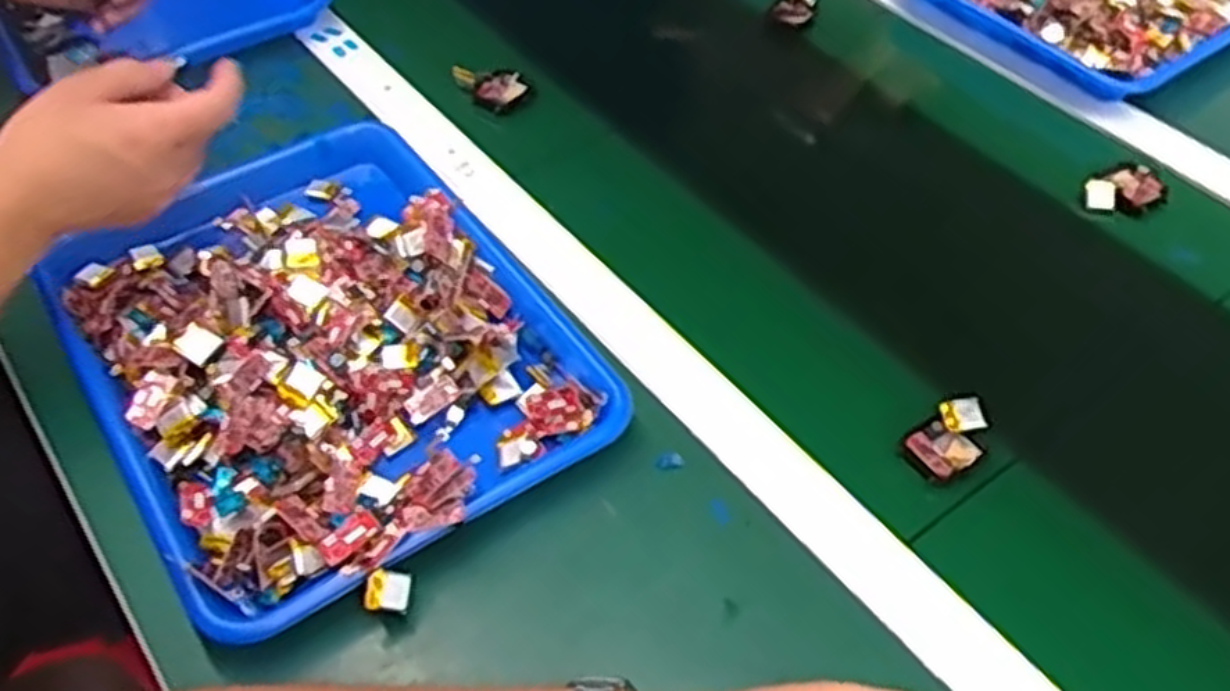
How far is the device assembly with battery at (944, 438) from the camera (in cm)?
58.0
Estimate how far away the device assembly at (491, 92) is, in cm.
80.0
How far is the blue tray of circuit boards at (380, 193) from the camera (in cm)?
60.7
